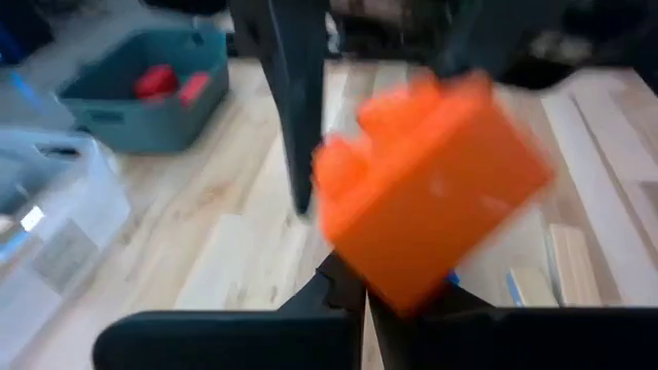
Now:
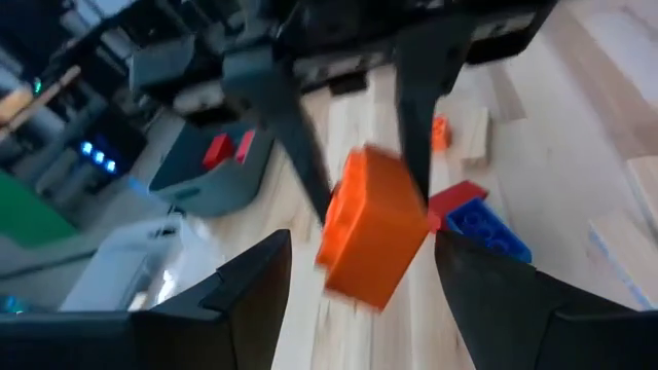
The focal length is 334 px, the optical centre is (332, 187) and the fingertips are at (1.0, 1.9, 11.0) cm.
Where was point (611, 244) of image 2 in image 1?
[523, 291]
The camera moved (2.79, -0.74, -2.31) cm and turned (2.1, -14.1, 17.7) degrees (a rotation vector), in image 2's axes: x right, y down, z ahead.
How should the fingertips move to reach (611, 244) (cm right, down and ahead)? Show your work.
Same point in image 1: (523, 291)
Lens distortion: small
Without the rotation = (523, 291) rotated by (-2.1, 14.1, -17.7) degrees = (688, 236)
Parallax in x = 688 - 611 = 77 px
Pixels from centre = 688 - 332 = 356 px
Depth = (focal length × move right - pixels from centre × move ahead) / parallax = (334 × 2.79 - 356 × (-2.31)) / 77 = (931.86 - (-822.36)) / 77 = 1754.22 / 77 = 22.8 cm
Right of the camera ≈ 19.4 cm
Down from the camera ≈ 3.9 cm
From the fingertips = (right, down, depth) - fingertips = (19.4, 3.9, 22.8) - (1.0, 1.9, 11.0) = (18.4, 2.0, 11.8) cm
Is that point where the fingertips would close? no
